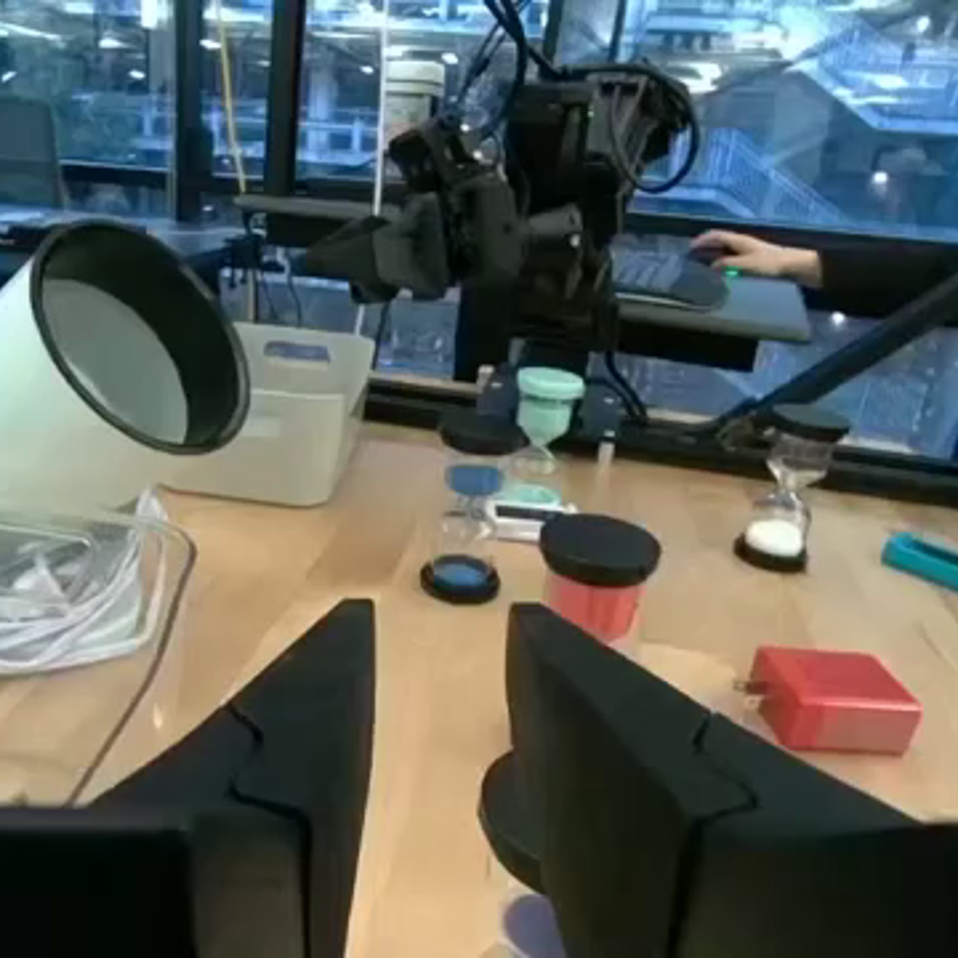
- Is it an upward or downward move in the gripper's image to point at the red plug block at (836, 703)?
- Down, toward the red plug block at (836, 703).
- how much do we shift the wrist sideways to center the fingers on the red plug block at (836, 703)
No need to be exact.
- Approximately 0.20 m right.
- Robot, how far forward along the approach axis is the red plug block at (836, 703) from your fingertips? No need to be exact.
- About 0.22 m, forward only.
